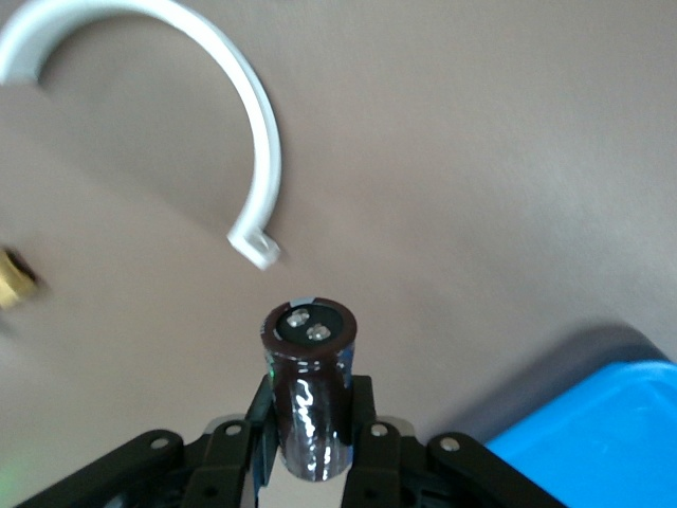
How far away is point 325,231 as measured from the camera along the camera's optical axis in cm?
26.3

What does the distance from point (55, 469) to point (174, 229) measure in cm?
28.7

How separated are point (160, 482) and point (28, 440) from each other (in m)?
0.37

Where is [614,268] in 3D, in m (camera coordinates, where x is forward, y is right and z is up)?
(0.256, 0.171, -0.006)

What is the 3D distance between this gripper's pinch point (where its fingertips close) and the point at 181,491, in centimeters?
6.6

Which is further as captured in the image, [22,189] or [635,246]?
[22,189]

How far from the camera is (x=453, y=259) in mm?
264

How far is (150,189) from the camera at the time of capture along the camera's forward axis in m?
0.26

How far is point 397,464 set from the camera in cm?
9.9

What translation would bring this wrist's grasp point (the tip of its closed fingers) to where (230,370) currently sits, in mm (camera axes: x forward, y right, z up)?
(151, -76, -24)

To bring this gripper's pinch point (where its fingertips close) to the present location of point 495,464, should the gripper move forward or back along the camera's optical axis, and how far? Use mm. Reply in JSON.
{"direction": "back", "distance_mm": 63}

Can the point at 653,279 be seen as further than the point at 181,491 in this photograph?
Yes

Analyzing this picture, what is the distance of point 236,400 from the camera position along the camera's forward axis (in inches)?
12.86

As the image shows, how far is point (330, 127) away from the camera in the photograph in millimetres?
237

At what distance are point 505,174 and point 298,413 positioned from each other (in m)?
0.18

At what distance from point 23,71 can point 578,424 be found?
43.0 cm

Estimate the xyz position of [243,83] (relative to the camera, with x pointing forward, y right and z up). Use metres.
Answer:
(0.210, -0.050, 0.090)

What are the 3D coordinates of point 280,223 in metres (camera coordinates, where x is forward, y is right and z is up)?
(0.264, -0.039, 0.022)

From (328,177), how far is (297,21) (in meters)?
0.09

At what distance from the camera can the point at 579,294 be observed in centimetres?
26.5

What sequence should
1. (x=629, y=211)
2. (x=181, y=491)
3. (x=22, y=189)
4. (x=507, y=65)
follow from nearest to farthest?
1. (x=181, y=491)
2. (x=507, y=65)
3. (x=629, y=211)
4. (x=22, y=189)

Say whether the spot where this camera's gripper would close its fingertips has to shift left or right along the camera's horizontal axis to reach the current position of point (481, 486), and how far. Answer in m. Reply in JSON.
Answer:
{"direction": "right", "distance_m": 0.042}

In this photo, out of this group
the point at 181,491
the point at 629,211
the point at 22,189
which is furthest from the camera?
the point at 22,189

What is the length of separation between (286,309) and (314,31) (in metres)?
0.16

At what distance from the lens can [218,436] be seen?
0.12m

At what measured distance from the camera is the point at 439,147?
237 millimetres

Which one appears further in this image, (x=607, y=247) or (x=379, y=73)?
(x=607, y=247)
